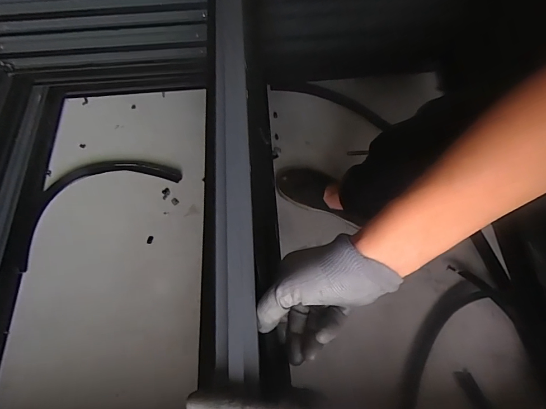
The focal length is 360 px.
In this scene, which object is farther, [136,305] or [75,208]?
[75,208]

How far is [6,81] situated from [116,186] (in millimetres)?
378

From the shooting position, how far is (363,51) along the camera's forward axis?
94.3 centimetres

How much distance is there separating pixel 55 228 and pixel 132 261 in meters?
0.207

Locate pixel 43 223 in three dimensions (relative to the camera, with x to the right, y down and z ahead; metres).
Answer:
(-0.544, 0.046, 0.861)

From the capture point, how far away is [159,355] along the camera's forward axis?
748 millimetres

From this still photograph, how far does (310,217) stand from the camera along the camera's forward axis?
3.156 ft

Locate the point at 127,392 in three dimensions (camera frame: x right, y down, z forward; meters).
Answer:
(-0.283, 0.365, 0.703)

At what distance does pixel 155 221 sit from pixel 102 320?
0.247m

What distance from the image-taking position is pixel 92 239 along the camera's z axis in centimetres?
84.7

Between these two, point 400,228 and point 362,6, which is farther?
point 362,6

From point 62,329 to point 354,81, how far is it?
3.241ft

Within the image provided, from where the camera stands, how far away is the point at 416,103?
1.088 m

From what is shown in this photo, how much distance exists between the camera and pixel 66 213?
2.880 ft

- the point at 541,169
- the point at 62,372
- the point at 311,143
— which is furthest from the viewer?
the point at 311,143

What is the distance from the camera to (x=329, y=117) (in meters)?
1.007

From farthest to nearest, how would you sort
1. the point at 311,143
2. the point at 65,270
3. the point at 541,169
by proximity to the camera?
the point at 311,143
the point at 65,270
the point at 541,169

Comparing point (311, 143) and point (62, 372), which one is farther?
point (311, 143)

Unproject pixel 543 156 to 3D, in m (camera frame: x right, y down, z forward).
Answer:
(0.205, -0.036, 0.275)

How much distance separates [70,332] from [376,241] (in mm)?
735

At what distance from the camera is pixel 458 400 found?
2.413 ft

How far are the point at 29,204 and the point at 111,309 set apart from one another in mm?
328

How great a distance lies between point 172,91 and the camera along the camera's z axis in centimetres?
108.3
